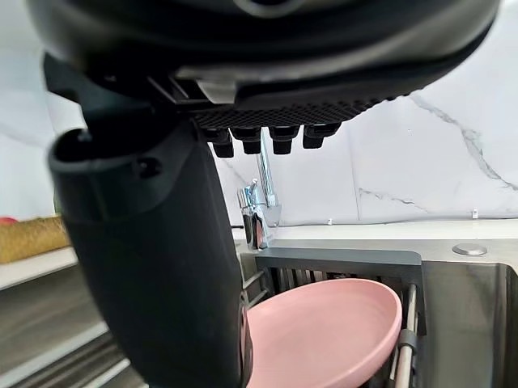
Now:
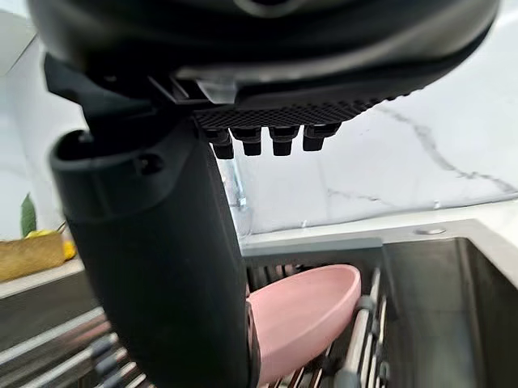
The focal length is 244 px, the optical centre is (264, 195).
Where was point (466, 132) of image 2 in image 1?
[517, 141]
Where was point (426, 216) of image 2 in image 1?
[462, 225]
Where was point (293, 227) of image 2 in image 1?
[320, 223]
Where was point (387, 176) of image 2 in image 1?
[424, 180]
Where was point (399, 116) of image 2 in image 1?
[446, 116]
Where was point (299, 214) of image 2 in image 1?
[326, 211]
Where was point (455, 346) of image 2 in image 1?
[482, 366]
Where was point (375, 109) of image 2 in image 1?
[418, 107]
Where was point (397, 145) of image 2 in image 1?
[439, 148]
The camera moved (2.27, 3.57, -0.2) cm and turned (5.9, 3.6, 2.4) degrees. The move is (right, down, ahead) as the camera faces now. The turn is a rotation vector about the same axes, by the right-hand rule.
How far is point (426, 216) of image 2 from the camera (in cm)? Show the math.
Match in image 1: (462, 225)
Lens distortion: small
With the camera's turn undone = (462, 225) rotated by (-5.9, -3.6, -2.4) degrees = (442, 241)
Shift in y = 241 − 216 = 25 px
Pixels from centre = 241 − 195 = 46 px
Depth = (focal length × move down − pixels from centre × move ahead) ÷ shift = (244 × 3.57 − 46 × (-0.2)) ÷ 25 = (871.08 − (-9.2)) ÷ 25 = 880.28 ÷ 25 = 35.2 cm
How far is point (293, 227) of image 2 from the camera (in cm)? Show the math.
Match in image 1: (320, 223)
Lens distortion: small
With the camera's turn undone = (320, 223) rotated by (-5.9, -3.6, -2.4) degrees = (307, 246)
Shift in y = 246 − 227 = 19 px
Pixels from centre = 246 − 195 = 51 px
Depth = (focal length × move down − pixels from centre × move ahead) ÷ shift = (244 × 3.57 − 51 × (-0.2)) ÷ 19 = (871.08 − (-10.2)) ÷ 19 = 881.28 ÷ 19 = 46.4 cm
